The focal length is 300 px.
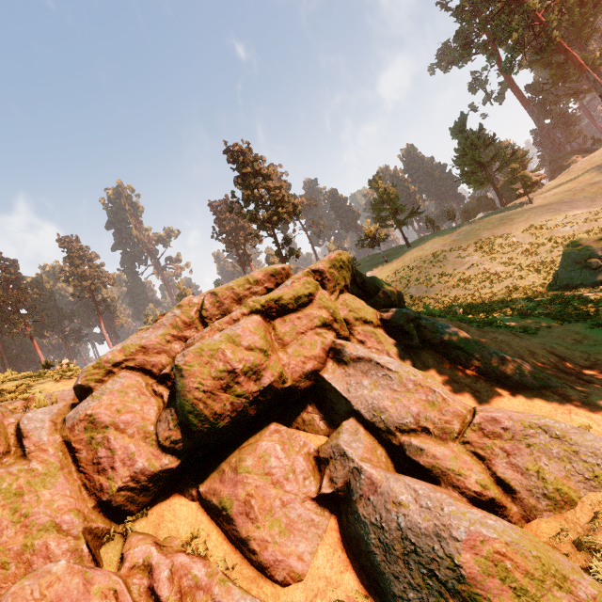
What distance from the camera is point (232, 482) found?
16.5 feet

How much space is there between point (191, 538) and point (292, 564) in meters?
1.66

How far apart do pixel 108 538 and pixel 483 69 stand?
9131 cm

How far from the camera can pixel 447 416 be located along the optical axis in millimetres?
5055

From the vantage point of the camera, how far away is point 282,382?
590 centimetres

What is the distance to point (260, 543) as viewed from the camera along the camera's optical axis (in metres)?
4.50

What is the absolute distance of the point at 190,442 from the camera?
207 inches

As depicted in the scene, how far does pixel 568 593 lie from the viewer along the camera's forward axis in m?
3.10

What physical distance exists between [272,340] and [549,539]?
17.0 feet

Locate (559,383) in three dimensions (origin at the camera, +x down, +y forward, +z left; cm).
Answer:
(195, 712, -611)

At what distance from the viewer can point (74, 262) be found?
69.4 meters

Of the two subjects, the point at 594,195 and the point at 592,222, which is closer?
the point at 592,222

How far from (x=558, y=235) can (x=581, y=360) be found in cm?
2408

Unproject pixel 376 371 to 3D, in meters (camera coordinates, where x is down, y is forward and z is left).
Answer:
(1.46, 6.25, -1.57)

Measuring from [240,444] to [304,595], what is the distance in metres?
2.41

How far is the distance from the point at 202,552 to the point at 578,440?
5.77 meters

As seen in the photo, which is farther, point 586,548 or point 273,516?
point 273,516

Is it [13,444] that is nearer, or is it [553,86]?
[13,444]

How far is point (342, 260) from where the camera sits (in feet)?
28.5

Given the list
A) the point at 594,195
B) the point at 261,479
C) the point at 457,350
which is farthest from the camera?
the point at 594,195

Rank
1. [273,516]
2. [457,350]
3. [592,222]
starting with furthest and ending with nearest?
[592,222]
[457,350]
[273,516]

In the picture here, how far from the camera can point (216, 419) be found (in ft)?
16.9

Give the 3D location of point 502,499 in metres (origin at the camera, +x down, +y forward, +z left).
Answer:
(2.73, 4.14, -2.77)
